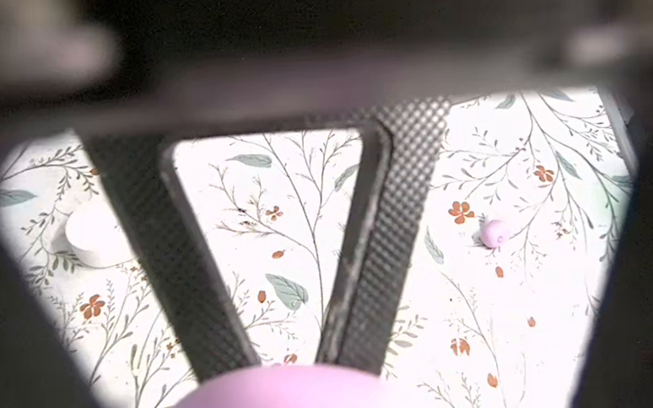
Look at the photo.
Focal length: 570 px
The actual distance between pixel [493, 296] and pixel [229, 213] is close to 0.187 metres.
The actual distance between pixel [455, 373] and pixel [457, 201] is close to 0.124 metres.
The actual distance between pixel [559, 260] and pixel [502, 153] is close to 0.097 metres.
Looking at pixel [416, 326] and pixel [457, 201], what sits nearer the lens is pixel [416, 326].
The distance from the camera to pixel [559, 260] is 0.384 metres.
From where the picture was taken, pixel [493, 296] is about 0.367 metres away.
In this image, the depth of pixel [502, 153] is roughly 0.443 metres.
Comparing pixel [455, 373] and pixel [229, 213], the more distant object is pixel [229, 213].
